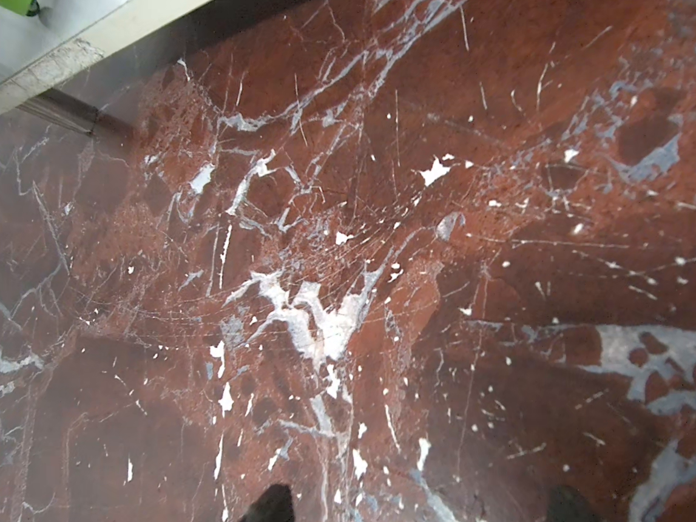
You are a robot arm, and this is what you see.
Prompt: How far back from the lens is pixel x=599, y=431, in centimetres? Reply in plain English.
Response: From the viewpoint of this photo, pixel x=599, y=431 is 10.9 cm away.

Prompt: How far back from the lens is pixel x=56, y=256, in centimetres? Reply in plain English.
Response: From the viewpoint of this photo, pixel x=56, y=256 is 36.5 cm away.

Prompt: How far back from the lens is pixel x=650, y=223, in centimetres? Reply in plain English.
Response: From the viewpoint of this photo, pixel x=650, y=223 is 11.2 cm away.

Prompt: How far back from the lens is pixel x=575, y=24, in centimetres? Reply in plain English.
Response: From the viewpoint of this photo, pixel x=575, y=24 is 13.9 cm away.

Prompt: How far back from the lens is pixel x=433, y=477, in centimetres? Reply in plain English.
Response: From the viewpoint of this photo, pixel x=433, y=477 is 13.8 cm away.

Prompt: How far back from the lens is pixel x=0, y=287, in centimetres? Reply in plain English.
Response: From the viewpoint of this photo, pixel x=0, y=287 is 42.6 cm away.

